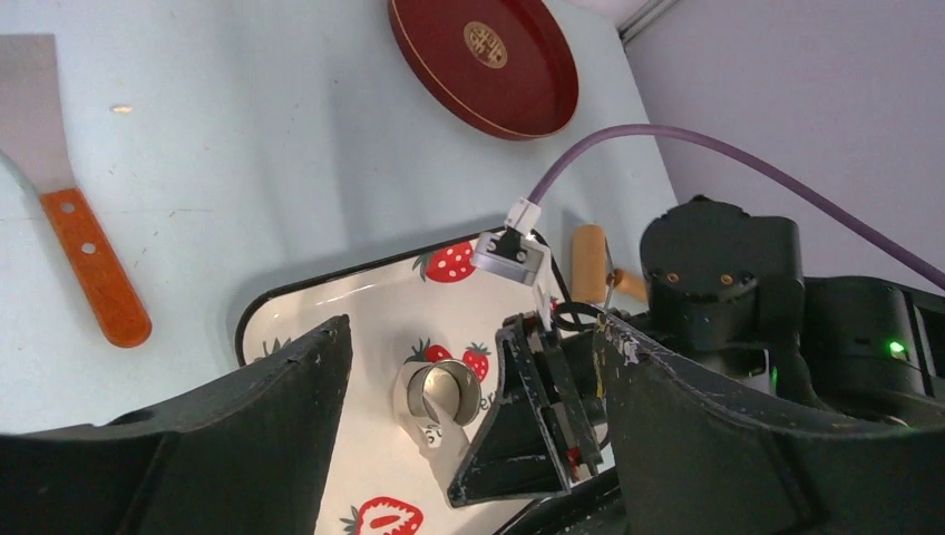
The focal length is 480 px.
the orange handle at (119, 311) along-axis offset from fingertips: 98 mm
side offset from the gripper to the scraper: 304 mm to the left
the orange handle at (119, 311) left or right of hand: left
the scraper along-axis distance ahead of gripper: 214 mm
